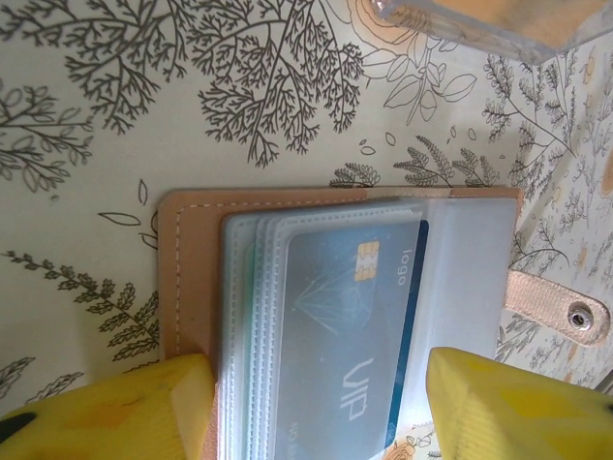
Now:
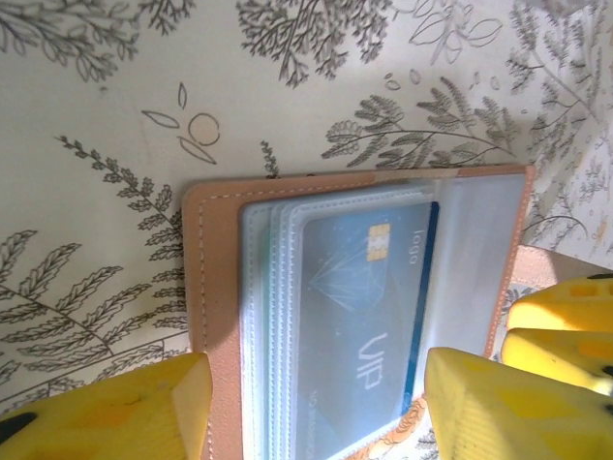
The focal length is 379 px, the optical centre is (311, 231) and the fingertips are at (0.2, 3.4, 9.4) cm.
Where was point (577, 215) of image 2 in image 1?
[558, 246]
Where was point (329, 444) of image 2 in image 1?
out of view
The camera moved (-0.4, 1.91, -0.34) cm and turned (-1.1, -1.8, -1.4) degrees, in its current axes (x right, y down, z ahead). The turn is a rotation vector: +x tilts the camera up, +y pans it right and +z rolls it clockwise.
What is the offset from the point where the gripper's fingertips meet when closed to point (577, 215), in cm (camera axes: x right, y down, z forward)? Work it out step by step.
In image 1: (558, 246)
Lens distortion: small
Without the rotation = (558, 246) rotated by (1.1, 1.8, 1.4) degrees = (575, 245)
Disparity in y = 245 - 215 = 30 px
Pixels from centre = 245 - 231 = 14 px
Depth = (focal length · move down - pixels from centre · move ahead) / disparity = (379 · 1.91 - 14 · (-0.34)) / 30 = (723.89 - (-4.76)) / 30 = 728.65 / 30 = 24.3 cm
Right of the camera ≈ 17.3 cm
Down from the camera ≈ -1.0 cm
Offset = (right, down, depth) - fingertips = (17.3, -1.0, 24.3) - (0.2, 3.4, 9.4) = (17.1, -4.4, 14.9) cm
Between the fingers? no
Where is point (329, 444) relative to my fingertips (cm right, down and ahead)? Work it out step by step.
In image 1: out of view, so can't triangulate
Depth ≈ 12.5 cm
Right of the camera = (x - centre x) · depth / focal length = (329 - 311) · 12.5 / 379 = 0.6 cm
Down from the camera = (y - centre y) · depth / focal length = (444 - 231) · 12.5 / 379 = 7.0 cm
Offset = (right, down, depth) - fingertips = (0.6, 7.0, 12.5) - (0.2, 3.4, 9.4) = (0.4, 3.6, 3.1) cm
Between the fingers? no
